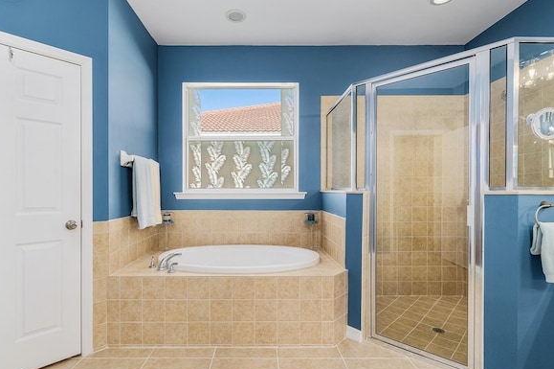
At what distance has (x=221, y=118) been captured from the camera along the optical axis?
315 centimetres

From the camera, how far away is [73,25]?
1917 mm

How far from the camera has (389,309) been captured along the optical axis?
2.21m

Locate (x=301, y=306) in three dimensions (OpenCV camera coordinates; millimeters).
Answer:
(174, 867, 2076)

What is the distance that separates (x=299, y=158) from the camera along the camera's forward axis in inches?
123

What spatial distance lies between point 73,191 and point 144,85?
1.23m

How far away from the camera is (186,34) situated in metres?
2.83

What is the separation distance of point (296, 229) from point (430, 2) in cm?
230

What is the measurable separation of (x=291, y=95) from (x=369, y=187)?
1447 mm

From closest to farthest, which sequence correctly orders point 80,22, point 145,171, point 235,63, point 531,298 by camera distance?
point 531,298 → point 80,22 → point 145,171 → point 235,63

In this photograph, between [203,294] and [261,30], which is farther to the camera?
[261,30]

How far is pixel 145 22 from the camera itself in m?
2.61

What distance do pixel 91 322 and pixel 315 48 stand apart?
10.3 ft

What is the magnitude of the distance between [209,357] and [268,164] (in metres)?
1.88

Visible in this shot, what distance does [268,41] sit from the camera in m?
2.98

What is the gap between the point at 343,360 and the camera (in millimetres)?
1926

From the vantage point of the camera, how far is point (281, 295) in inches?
81.3

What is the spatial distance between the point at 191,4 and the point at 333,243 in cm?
235

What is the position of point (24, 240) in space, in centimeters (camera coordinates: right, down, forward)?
(-154, 34, 171)

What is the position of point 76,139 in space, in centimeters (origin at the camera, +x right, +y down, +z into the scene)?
(-136, -30, 191)

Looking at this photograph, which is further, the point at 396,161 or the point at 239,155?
the point at 239,155

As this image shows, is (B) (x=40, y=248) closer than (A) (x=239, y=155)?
Yes

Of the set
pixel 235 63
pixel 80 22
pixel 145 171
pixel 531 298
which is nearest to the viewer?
pixel 531 298
